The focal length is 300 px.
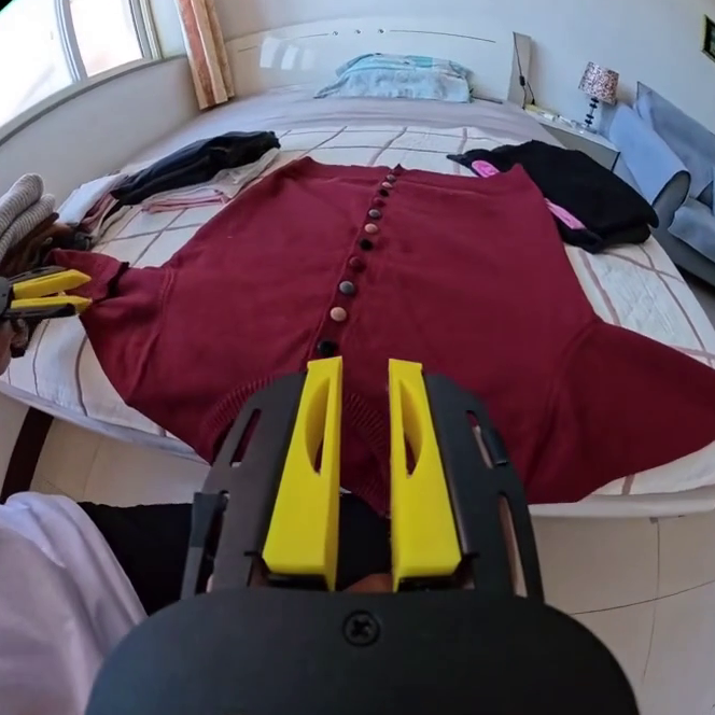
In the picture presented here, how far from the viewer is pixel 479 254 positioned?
0.360m

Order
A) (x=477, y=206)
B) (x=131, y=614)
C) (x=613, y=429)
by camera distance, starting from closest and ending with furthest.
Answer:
(x=131, y=614) → (x=613, y=429) → (x=477, y=206)

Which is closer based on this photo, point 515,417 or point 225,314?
point 515,417

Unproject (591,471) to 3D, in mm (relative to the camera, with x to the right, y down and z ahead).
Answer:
(223, 100, 218)

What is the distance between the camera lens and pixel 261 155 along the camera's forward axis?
583mm

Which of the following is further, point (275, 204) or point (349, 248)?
point (275, 204)

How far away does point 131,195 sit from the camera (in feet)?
1.682

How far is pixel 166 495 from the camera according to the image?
30.51 inches

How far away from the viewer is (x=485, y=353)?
27.5cm

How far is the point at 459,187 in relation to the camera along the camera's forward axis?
1.604 feet

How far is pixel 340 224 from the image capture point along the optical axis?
1.338 ft

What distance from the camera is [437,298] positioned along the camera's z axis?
316mm

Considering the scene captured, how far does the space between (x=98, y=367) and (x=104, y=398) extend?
0.148 ft

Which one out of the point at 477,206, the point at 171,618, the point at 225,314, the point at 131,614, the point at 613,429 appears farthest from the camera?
the point at 477,206

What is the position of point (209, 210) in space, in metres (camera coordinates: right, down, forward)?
(-0.286, -0.293, 0.519)

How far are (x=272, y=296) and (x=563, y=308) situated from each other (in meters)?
0.330

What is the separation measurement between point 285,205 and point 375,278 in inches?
9.85

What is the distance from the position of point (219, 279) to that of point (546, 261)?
422 millimetres

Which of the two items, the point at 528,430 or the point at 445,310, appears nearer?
the point at 528,430

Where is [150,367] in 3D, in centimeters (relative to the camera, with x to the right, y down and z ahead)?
(-24.4, 0.4, 30.8)

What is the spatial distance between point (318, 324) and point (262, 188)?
358 mm

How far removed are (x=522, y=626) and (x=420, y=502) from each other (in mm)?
37

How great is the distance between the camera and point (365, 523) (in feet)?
0.849
